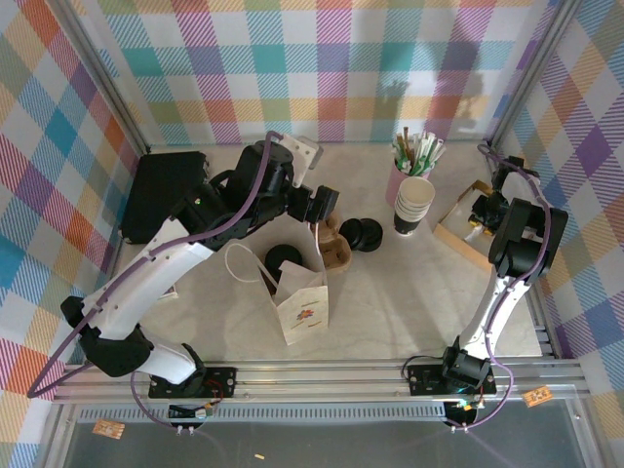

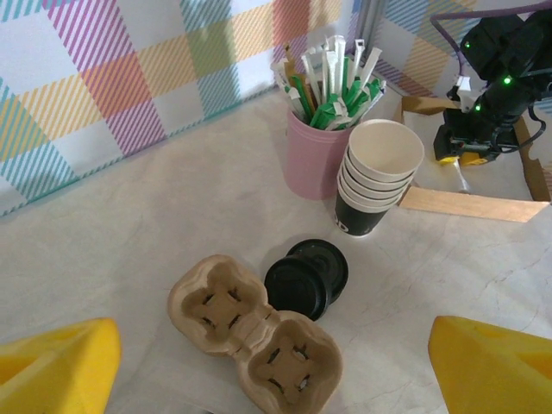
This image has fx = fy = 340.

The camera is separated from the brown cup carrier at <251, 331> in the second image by 38.6 centimeters.
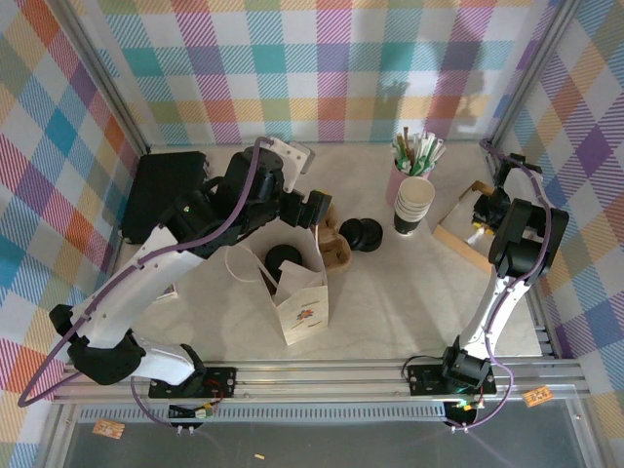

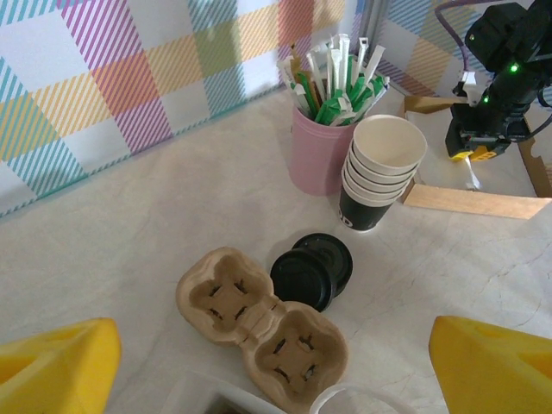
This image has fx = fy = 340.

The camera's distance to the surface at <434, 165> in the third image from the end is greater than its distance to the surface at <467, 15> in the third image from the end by 12.0 centimeters.
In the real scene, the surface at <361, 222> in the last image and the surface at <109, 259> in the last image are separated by 38.5 centimeters, point to point.
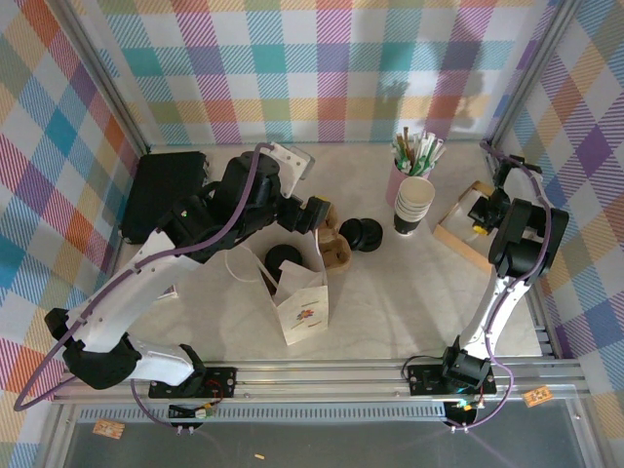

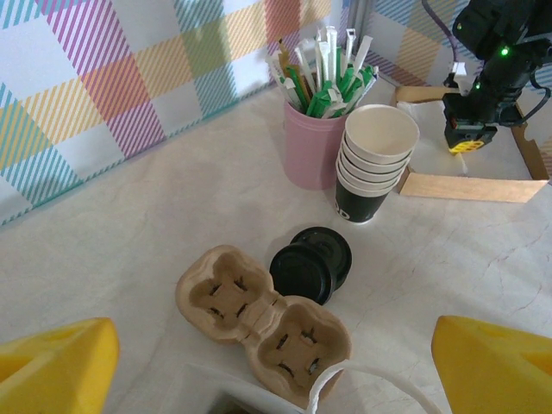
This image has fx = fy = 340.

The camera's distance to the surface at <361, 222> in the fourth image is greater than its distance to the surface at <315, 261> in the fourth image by 6.8 centimeters.
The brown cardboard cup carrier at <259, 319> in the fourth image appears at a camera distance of 39.4 centimeters.
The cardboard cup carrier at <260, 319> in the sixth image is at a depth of 39.0 centimeters.
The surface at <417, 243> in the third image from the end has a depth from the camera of 52.6 centimeters.
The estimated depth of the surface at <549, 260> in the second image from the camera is 51.0 centimeters.
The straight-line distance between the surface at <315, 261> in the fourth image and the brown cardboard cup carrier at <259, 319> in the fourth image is 10.1 centimeters.
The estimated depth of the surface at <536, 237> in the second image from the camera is 53.0 centimeters.
